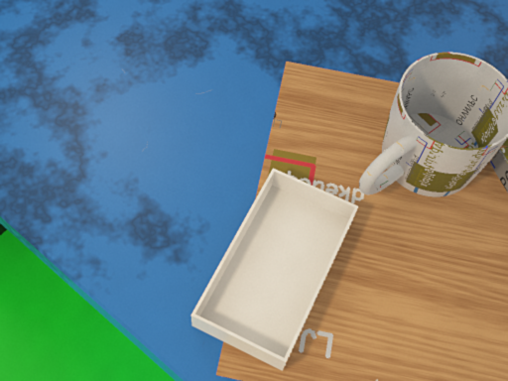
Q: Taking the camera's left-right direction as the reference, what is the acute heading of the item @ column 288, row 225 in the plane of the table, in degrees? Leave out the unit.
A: 64
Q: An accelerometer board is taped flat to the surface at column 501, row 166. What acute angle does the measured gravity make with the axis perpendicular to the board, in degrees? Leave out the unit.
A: 90
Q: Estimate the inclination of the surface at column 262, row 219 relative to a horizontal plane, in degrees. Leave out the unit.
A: 0
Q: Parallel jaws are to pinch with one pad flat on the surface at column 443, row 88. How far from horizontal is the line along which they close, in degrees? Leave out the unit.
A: 3
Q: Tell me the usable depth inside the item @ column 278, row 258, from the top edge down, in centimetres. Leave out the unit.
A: 2.0
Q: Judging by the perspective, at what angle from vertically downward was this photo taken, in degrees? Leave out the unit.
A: 29
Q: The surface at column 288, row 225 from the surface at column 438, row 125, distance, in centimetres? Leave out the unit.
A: 14.8
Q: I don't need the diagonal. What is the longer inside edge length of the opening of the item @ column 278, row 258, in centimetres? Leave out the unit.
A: 11.8
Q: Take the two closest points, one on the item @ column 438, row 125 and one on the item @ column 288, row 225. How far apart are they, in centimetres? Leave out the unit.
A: 1.0
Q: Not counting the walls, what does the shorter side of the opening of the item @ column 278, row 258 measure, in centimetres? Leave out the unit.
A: 6.2
